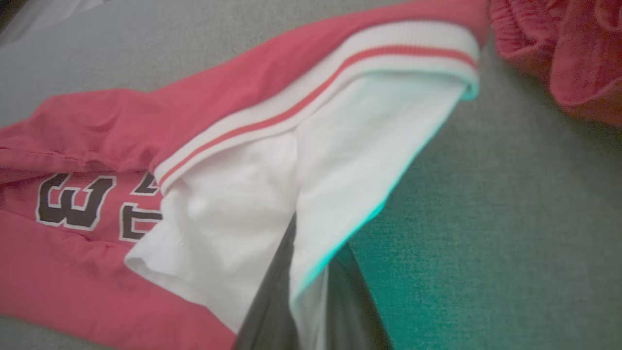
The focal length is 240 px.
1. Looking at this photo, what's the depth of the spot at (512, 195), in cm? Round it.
12cm
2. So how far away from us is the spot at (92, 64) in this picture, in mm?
230mm
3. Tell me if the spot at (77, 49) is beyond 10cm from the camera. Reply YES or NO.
YES
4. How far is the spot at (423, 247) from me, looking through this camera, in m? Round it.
0.12m
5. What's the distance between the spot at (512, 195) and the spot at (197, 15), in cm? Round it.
29cm
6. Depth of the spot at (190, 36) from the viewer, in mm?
209mm
